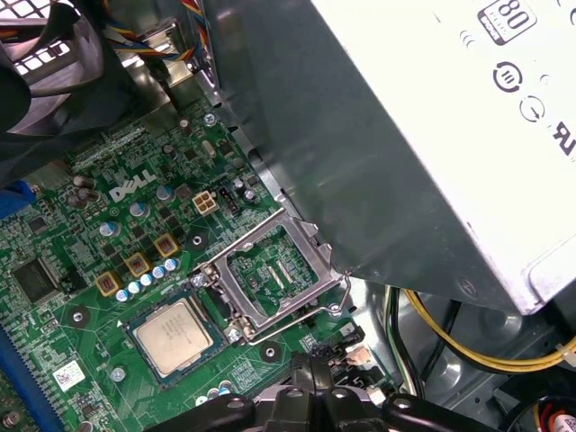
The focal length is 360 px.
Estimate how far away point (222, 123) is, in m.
0.210
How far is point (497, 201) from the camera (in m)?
0.070
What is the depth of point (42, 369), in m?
0.187
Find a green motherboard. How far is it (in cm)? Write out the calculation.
Pixel: (83, 330)
Endpoints: (23, 360), (276, 203)
Apparent span = √((276 - 23)² + (360 - 203)²) = 298 px
Actual span ≈ 15.9 cm
Depth = focal length × actual span / apparent span = 360 × 15.9 / 298 = 19.2 cm
